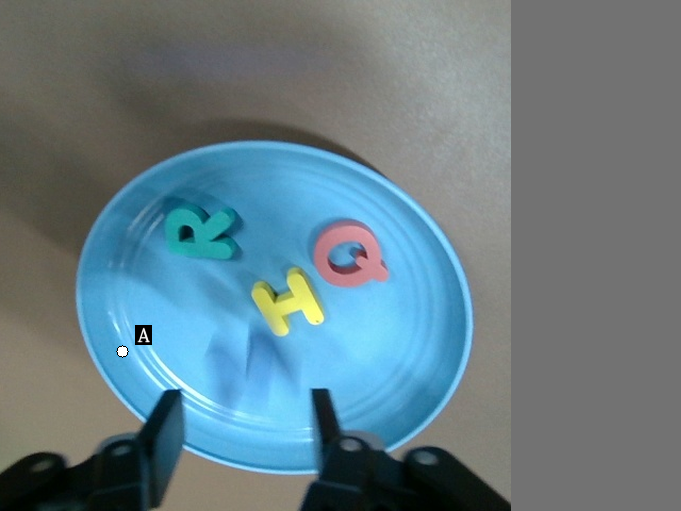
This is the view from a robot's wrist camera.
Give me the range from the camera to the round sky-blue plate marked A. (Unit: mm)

From where the picture was taken, the round sky-blue plate marked A is about 236 mm away.

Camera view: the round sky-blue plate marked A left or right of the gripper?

In the photo, the round sky-blue plate marked A is found to the left of the gripper.

